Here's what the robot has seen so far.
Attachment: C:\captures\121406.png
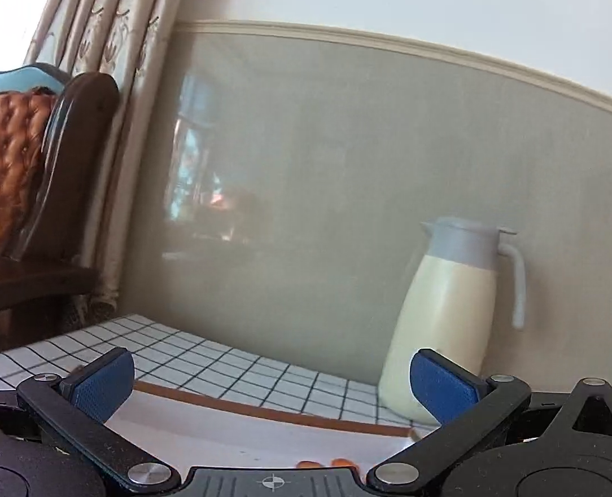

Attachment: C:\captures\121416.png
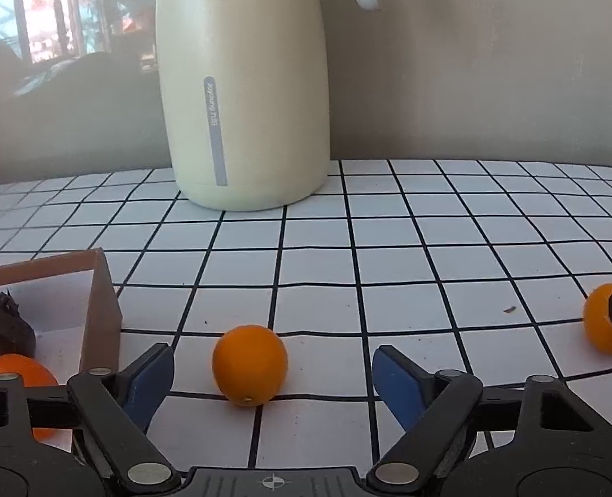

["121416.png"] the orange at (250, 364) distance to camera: 6.3 inches
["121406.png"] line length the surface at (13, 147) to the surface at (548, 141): 35.7 inches
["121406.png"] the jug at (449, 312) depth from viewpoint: 20.3 inches
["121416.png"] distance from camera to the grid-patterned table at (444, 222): 11.8 inches
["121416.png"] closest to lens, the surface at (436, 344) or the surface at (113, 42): the surface at (436, 344)
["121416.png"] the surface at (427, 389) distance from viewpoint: 4.0 inches
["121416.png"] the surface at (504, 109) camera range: 16.1 inches
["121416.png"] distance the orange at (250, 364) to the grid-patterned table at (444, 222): 7.8 inches
